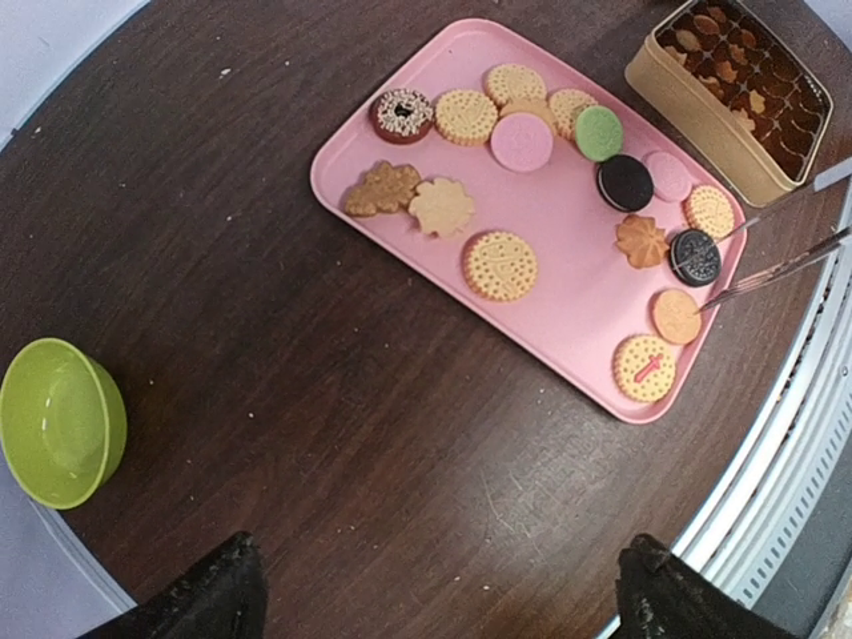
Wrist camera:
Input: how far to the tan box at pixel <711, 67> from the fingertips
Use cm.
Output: 43.0 centimeters.
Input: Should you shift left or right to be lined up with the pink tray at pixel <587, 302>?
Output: Right.
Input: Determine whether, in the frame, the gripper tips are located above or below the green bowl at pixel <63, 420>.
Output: Below.
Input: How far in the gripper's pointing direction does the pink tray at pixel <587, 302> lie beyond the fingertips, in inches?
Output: 8.8 inches.
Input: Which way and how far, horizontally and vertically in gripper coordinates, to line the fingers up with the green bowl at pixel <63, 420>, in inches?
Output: Left 11.1 inches, down 3.0 inches.
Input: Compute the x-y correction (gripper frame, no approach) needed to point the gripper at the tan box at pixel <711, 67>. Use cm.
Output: Right 23.9 centimeters, up 17.9 centimeters.
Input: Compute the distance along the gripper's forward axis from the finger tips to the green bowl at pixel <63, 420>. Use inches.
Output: 5.3 inches.
